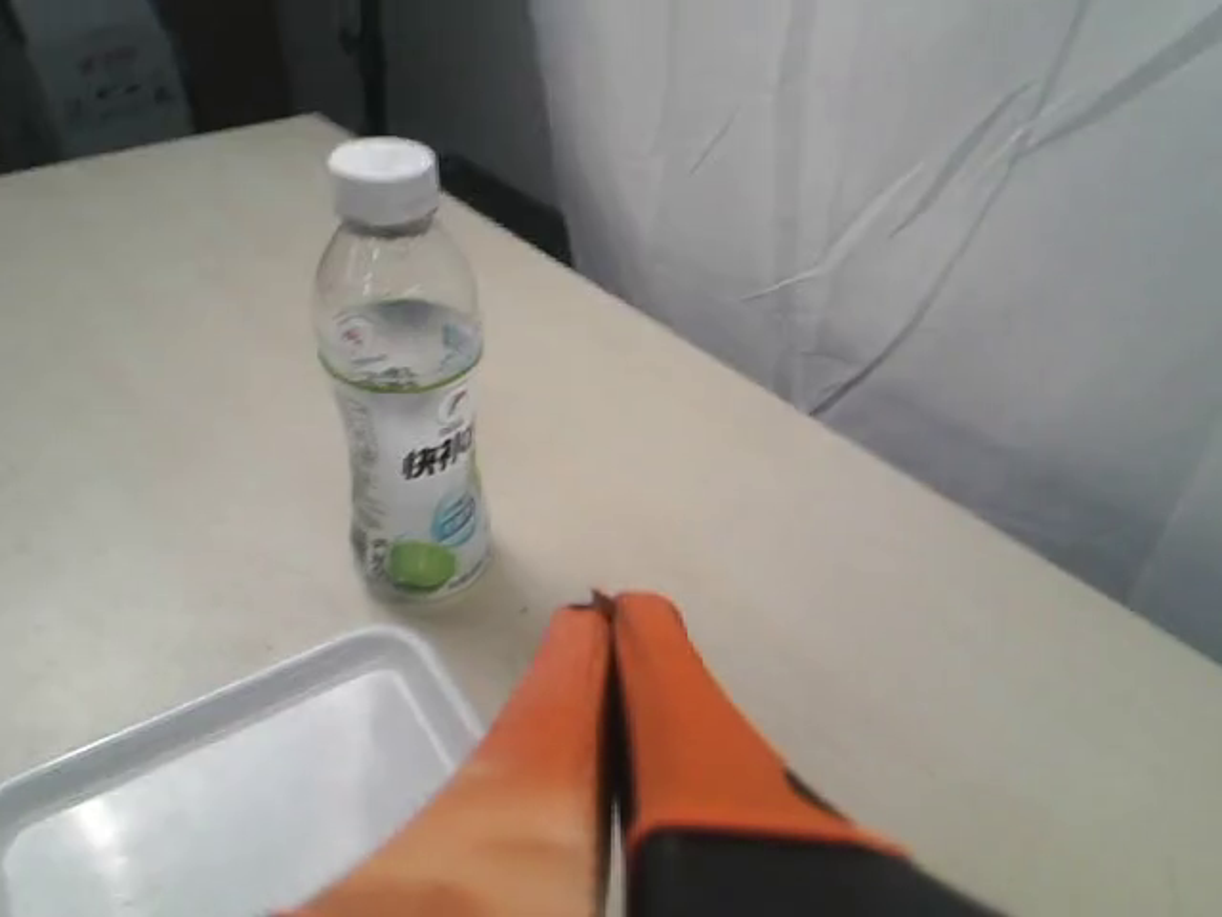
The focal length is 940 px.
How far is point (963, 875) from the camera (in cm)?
37.4
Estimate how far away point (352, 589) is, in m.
0.467
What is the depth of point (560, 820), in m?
0.072
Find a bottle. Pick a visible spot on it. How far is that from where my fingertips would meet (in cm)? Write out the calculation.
Where the fingertips would meet: at (620, 684), depth ≈ 12.0 cm
Bottle: at (396, 319), depth ≈ 35.4 cm
Ahead = object depth - fingertip depth = 35.4 - 12.0 = 23.4 cm
Right of the fingertips ≈ -8.1 cm
Down from the fingertips ≈ -7.1 cm
Distance = √(ahead² + right² + down²) = √(23.4² + (-8.1)² + (-7.1)²) = 25.8 cm
